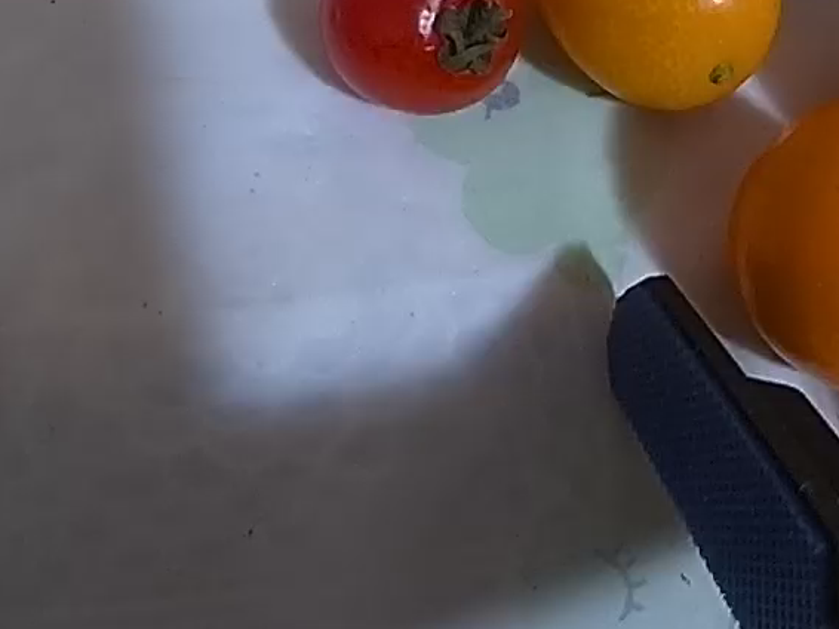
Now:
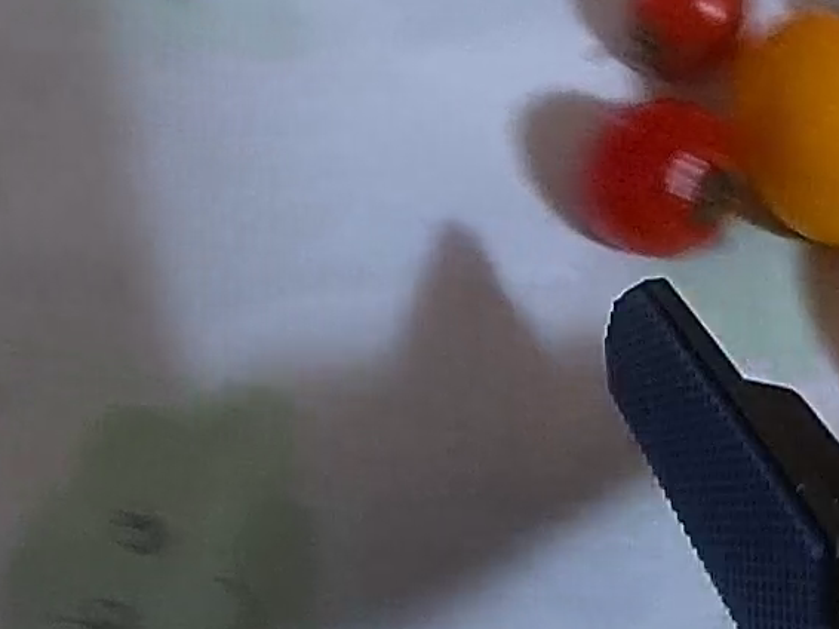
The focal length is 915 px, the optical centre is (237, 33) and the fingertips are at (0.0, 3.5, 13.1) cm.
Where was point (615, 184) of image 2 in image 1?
[357, 19]
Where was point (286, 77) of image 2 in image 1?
out of view
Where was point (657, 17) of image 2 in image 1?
out of view
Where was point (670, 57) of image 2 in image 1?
out of view
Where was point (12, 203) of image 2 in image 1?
out of view
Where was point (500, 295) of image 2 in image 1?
[220, 156]
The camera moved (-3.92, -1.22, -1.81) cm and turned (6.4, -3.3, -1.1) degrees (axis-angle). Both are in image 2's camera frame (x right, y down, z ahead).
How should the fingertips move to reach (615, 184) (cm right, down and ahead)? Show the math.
Same point in image 1: (357, 19)
Lens distortion: too large to triangulate
Depth ≈ 13.7 cm
Right of the camera ≈ 6.1 cm
Down from the camera ≈ 2.4 cm
From the fingertips = (right, down, depth) - fingertips = (6.1, 2.4, 13.7) - (0.0, 3.5, 13.1) = (6.1, -1.1, 0.6) cm
If I closed now, would that point be between the fingertips? no
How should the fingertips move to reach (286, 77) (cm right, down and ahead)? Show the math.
Same point in image 1: out of view, so can't triangulate
Depth ≈ 17.7 cm
Right of the camera = (x - centre x) * depth / focal length = (286 - 237) * 17.7 / 915 = 0.9 cm
Down from the camera = (y - centre y) * depth / focal length = (77 - 33) * 17.7 / 915 = 0.9 cm
From the fingertips = (right, down, depth) - fingertips = (0.9, 0.9, 17.7) - (0.0, 3.5, 13.1) = (0.9, -2.6, 4.6) cm
If I closed now, would that point be between the fingertips? no
